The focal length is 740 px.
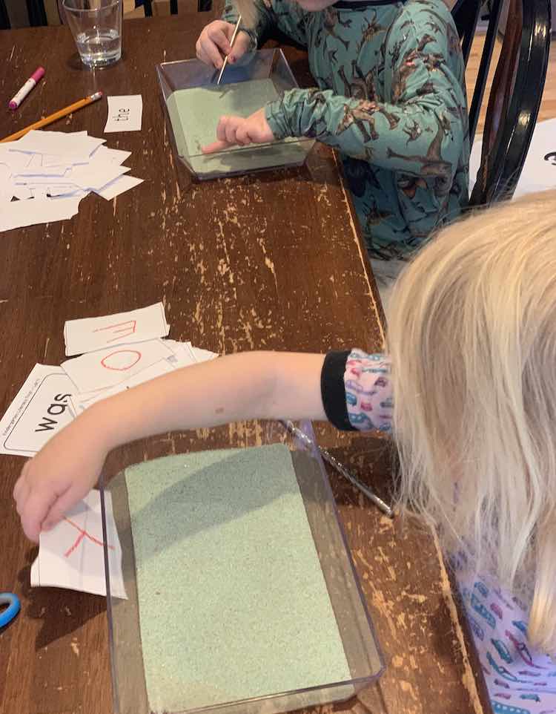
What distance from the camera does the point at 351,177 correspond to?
4.54 feet

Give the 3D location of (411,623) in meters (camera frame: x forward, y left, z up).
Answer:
(0.60, -0.11, -0.22)

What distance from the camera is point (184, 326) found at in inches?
35.1

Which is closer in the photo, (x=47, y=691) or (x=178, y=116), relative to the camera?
(x=47, y=691)

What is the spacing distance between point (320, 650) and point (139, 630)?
0.48 feet

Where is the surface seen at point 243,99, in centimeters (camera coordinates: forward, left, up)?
(127, 6, 44)

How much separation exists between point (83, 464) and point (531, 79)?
0.79 meters

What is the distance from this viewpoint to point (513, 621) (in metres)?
0.75

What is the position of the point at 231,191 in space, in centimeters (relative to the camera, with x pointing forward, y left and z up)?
(110, 7, 25)

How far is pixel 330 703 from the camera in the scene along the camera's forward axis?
564 mm

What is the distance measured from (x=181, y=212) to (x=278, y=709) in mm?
714

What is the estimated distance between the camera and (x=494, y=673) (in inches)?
32.2

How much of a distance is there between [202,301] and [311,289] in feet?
0.45

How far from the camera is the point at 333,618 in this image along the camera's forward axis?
60 centimetres

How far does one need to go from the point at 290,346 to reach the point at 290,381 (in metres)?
0.10

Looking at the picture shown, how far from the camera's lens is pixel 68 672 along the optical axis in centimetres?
59

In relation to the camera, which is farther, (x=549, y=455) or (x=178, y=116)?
(x=178, y=116)

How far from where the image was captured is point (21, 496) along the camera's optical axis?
0.67 metres

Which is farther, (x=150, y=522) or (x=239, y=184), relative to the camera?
(x=239, y=184)

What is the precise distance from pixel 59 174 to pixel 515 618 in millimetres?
888

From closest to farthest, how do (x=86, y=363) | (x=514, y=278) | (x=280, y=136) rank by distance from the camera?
(x=514, y=278) < (x=86, y=363) < (x=280, y=136)

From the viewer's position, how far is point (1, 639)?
0.61m

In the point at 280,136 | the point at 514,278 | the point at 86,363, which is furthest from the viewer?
the point at 280,136
